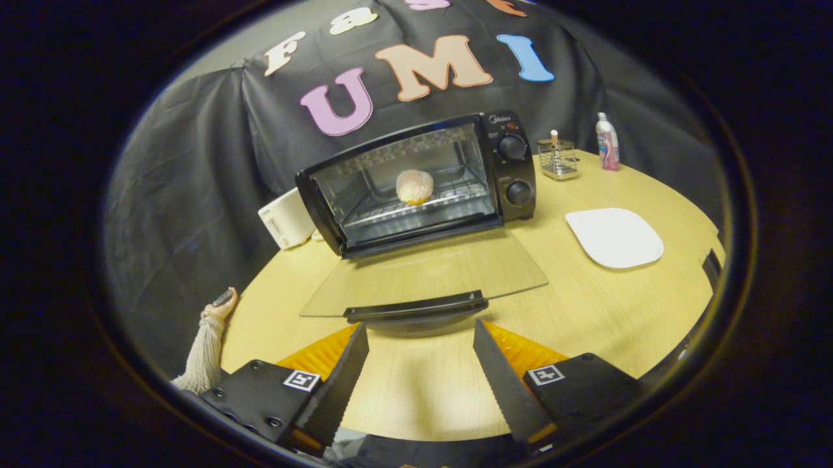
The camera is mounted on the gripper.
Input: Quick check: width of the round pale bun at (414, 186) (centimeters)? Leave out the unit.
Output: 5.8
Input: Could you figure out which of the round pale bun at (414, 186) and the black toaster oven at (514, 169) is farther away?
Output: round pale bun
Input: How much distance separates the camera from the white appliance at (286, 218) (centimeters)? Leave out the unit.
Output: 51.6
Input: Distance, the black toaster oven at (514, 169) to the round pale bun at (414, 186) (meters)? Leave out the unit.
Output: 0.149
